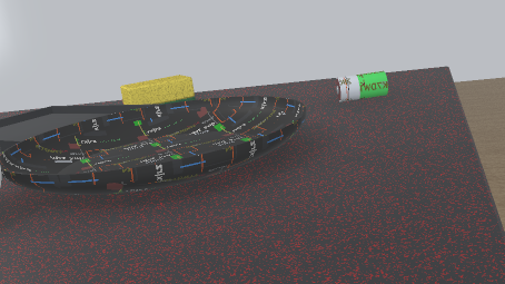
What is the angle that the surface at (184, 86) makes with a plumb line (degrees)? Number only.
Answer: 1
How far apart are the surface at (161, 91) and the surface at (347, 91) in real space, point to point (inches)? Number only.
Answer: 10.4
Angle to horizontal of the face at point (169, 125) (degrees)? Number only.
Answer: 25
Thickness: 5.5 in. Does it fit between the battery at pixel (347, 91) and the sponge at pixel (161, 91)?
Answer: yes
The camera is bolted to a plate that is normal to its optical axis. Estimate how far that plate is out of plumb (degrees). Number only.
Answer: 13
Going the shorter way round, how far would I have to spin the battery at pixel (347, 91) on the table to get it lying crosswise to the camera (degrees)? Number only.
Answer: 2
